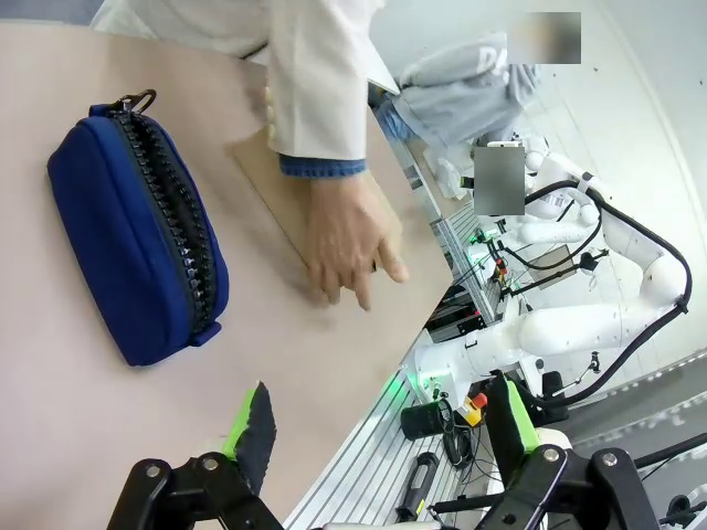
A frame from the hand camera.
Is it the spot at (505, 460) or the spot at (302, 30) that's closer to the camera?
The spot at (505, 460).
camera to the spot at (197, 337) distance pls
Approx. 23.9 centimetres.
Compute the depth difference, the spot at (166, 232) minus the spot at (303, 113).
Approx. -16.6 centimetres.
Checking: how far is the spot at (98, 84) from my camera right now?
Approx. 34.7 centimetres.
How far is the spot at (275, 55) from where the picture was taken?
Approx. 38.4 centimetres.
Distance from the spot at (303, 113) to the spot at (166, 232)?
Approx. 22.8 centimetres.
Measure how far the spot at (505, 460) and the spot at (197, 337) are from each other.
Approx. 19.6 centimetres.
